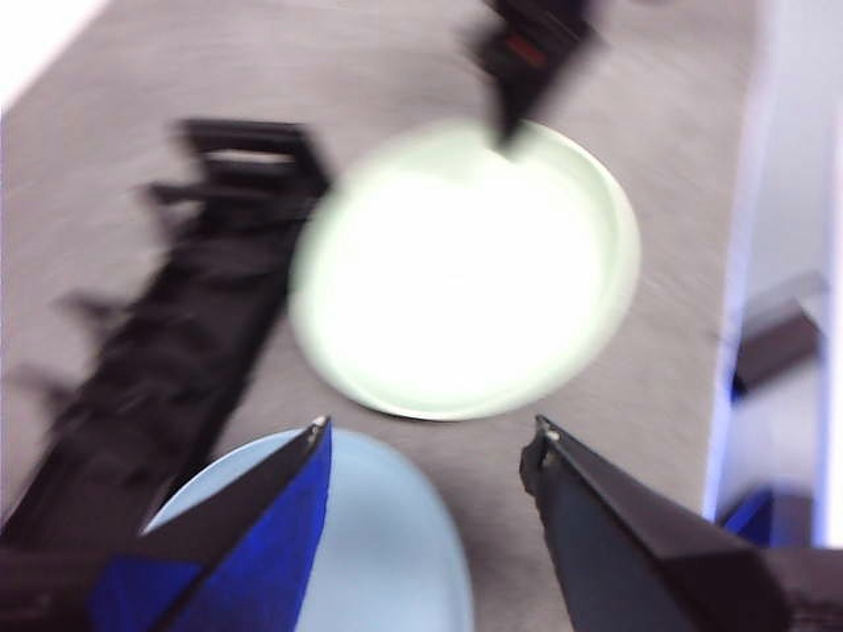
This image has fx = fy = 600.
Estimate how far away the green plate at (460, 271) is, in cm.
42.5
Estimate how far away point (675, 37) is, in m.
0.491
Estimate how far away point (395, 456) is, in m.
0.363
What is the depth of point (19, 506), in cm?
39.3
